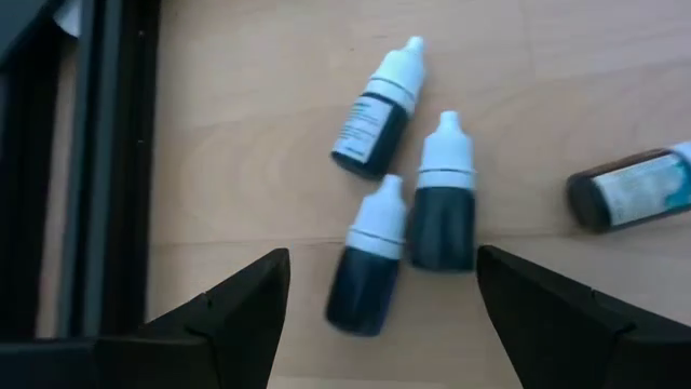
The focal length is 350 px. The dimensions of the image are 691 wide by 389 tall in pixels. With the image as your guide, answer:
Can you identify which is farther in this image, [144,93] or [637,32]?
[144,93]

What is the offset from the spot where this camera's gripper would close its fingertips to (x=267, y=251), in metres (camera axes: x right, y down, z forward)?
(-0.039, 0.000, 0.016)

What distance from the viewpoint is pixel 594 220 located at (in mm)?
94

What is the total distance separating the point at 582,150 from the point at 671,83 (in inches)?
1.11

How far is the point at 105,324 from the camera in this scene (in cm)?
12.5

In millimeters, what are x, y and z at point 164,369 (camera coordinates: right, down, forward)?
(-25, 24, 48)

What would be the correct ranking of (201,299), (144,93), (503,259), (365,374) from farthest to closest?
(144,93) > (365,374) > (503,259) > (201,299)

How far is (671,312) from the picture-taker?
93mm

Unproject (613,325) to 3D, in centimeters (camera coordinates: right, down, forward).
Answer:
(4.6, 2.2, 6.0)

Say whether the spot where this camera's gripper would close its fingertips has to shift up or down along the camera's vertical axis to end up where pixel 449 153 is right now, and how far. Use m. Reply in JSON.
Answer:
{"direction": "up", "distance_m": 0.032}

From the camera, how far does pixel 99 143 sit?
12.8 cm

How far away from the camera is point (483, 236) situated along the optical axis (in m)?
0.107

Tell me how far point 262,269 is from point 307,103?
0.063 metres

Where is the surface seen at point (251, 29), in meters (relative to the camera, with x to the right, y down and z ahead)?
(-0.037, -0.064, 0.132)

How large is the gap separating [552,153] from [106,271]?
0.155m

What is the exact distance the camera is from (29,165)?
0.510ft

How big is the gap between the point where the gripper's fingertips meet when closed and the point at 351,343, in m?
0.031

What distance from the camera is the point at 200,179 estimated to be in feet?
0.439

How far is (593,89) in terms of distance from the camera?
0.330ft

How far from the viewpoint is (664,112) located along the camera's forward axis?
0.096m

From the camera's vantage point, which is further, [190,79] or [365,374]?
[190,79]

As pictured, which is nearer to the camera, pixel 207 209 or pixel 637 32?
pixel 637 32

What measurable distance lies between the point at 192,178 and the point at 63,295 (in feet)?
0.207

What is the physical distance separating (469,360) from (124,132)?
14.4 centimetres

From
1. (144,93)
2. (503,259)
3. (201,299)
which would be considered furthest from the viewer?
(144,93)

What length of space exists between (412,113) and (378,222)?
37mm

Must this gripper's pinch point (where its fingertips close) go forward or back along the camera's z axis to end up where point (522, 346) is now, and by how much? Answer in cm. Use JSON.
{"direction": "back", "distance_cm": 2.6}
